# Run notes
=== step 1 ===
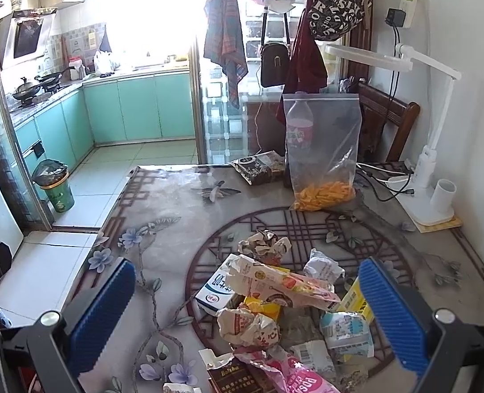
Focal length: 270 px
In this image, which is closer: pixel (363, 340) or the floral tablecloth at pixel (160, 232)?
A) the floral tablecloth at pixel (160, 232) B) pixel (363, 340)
B
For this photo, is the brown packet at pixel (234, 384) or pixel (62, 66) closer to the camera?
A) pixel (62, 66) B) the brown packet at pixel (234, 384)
B
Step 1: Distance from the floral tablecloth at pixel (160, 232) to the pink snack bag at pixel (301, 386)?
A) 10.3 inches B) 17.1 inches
B
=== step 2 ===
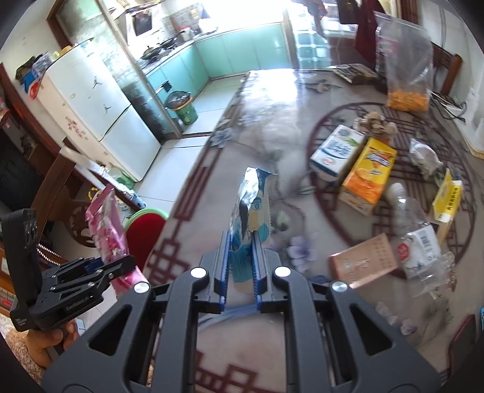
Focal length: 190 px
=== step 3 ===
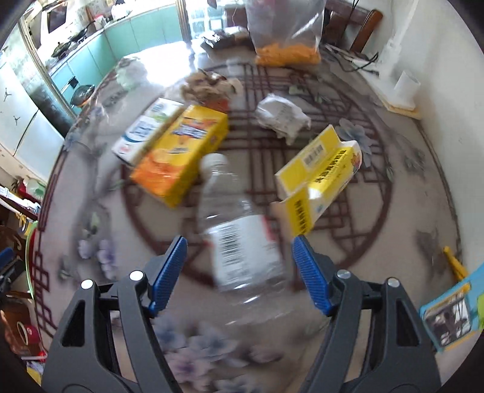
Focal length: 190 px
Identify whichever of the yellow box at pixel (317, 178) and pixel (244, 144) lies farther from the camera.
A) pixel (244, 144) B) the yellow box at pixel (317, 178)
A
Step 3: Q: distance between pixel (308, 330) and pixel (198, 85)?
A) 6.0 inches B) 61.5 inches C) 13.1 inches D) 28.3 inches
C
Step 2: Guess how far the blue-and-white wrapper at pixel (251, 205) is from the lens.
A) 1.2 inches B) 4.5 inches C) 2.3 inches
B
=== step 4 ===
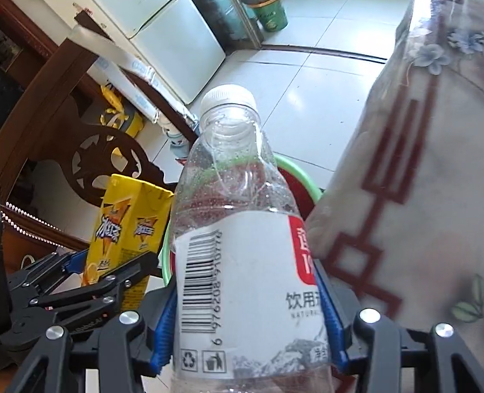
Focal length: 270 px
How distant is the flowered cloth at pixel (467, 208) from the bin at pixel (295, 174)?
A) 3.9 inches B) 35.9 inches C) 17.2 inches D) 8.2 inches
D
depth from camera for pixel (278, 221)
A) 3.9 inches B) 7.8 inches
A
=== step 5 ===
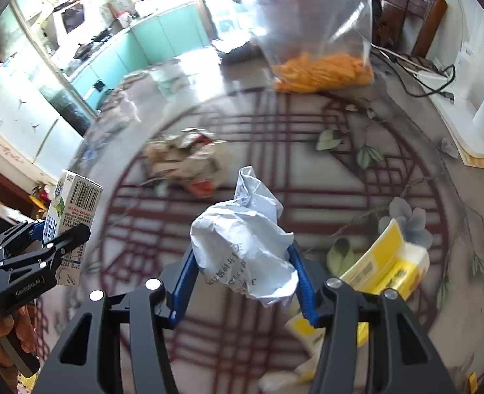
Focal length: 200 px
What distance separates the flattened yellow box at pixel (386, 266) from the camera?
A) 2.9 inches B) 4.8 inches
B
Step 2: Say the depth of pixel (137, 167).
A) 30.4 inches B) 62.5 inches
B
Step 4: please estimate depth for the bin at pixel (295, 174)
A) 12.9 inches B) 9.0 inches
A
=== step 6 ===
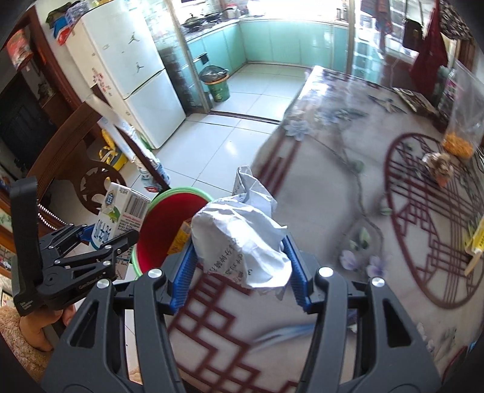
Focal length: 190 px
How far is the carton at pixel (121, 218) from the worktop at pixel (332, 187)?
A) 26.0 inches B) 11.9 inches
B
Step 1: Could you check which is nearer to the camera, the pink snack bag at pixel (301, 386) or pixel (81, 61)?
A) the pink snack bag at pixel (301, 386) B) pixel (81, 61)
A
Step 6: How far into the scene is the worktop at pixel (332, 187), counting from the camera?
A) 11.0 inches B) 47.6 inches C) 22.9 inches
A
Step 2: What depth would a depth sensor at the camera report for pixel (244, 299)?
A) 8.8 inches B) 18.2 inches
A
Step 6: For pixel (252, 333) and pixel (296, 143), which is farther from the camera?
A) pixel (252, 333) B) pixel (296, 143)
B
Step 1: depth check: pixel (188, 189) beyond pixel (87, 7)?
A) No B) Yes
A
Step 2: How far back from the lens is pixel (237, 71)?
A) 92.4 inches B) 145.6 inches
A
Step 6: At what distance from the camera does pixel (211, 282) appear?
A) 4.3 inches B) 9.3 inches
B
